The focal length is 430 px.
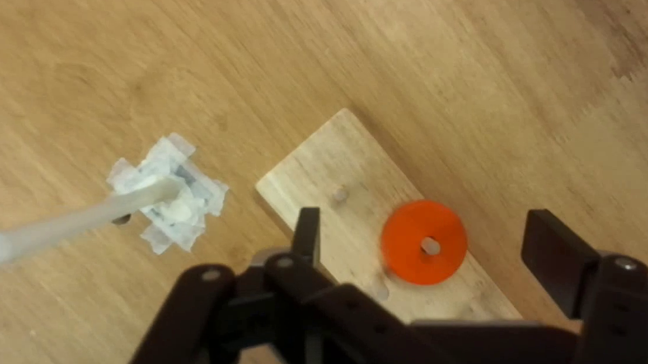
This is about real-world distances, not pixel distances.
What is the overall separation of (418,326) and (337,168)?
0.102m

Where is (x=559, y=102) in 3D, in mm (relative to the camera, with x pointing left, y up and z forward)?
(-114, 39, 204)

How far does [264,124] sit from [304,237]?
79mm

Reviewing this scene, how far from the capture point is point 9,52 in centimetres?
19.0

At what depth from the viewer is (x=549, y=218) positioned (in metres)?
0.145

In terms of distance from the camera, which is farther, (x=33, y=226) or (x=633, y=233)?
(x=633, y=233)

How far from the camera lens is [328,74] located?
7.77 inches

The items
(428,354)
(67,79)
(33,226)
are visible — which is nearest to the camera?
(428,354)

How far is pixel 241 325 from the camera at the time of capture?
114 mm

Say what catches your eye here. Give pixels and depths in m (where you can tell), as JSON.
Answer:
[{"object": "orange ring", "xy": [409, 237]}, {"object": "wooden stand", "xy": [323, 163], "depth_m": 0.188}]

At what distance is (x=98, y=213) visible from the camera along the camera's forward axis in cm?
13.5

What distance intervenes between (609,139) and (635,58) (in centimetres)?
4.2

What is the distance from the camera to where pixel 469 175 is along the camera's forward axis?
0.204m

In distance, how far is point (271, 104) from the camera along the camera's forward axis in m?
0.197

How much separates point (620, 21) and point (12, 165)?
288mm

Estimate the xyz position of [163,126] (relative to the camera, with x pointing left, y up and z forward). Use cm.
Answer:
(7.2, 2.5, 19.6)

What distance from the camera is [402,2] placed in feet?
0.646
